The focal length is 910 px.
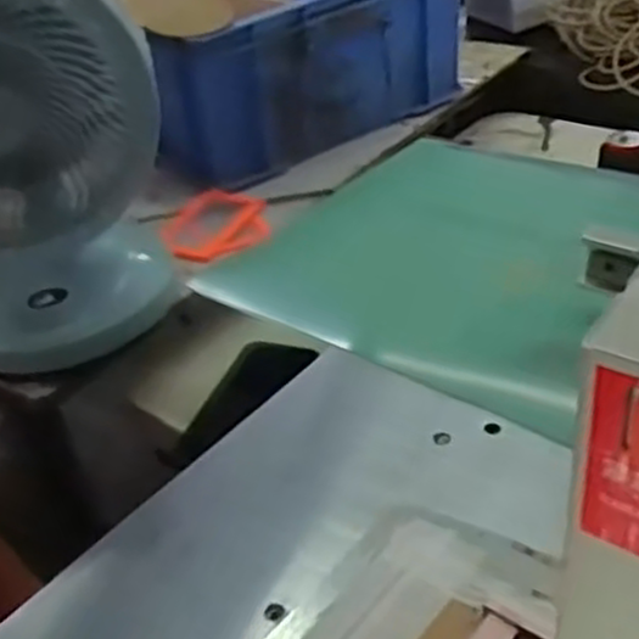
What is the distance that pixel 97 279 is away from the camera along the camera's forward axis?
705 millimetres

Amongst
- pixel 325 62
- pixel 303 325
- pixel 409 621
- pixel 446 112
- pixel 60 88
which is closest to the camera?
pixel 409 621

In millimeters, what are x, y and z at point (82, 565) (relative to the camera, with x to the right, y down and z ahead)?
(-127, 131, 482)

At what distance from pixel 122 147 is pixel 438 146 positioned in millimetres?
294

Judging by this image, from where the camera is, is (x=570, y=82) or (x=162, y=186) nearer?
(x=162, y=186)

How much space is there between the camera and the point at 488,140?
1.074 metres

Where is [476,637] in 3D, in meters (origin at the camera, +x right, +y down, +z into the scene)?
(0.069, 0.141, 0.415)

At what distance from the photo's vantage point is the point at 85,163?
666 mm

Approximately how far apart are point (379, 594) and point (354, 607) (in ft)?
0.046

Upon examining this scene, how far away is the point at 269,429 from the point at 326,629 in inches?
6.62

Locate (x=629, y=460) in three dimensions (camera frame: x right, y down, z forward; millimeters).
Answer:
(71, 32, 216)

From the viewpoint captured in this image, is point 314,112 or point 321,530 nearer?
point 321,530

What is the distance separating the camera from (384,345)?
0.797m

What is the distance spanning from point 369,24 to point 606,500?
0.767m

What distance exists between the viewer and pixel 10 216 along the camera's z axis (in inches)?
26.43

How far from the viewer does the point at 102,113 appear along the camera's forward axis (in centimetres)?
62.7

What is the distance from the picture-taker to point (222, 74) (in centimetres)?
83.2

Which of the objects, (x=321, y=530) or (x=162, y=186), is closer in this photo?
(x=321, y=530)

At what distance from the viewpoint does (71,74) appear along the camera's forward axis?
1.930ft

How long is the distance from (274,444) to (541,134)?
2.164 ft

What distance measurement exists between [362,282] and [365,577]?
0.373 metres

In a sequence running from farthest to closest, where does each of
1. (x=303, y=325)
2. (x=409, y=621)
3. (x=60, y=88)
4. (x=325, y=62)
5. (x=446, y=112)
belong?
(x=446, y=112) > (x=325, y=62) > (x=303, y=325) > (x=60, y=88) > (x=409, y=621)

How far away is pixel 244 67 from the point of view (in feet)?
2.756
